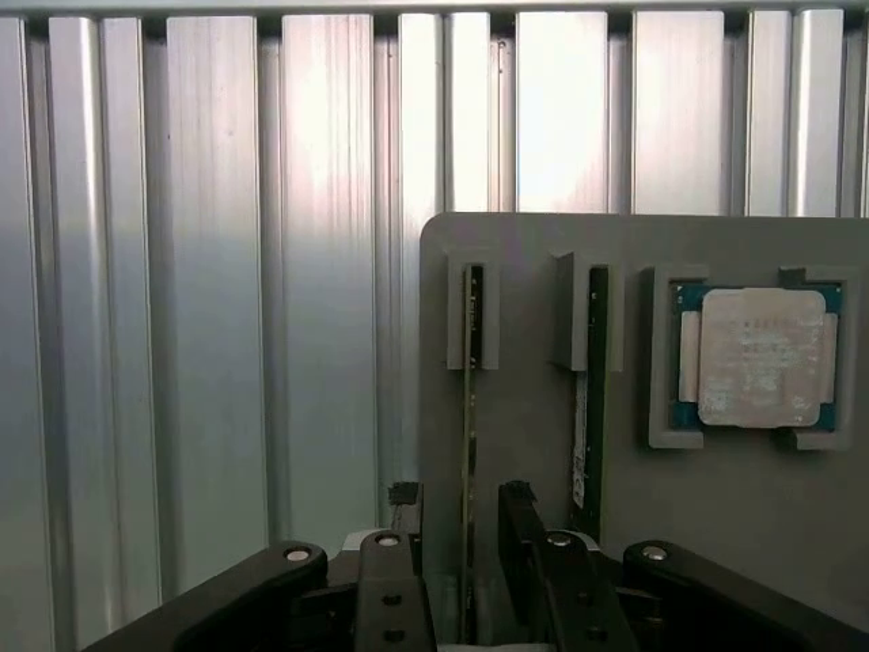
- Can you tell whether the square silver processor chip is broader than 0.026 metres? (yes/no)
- Yes
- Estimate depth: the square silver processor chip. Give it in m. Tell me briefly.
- Roughly 0.163 metres from the viewpoint.
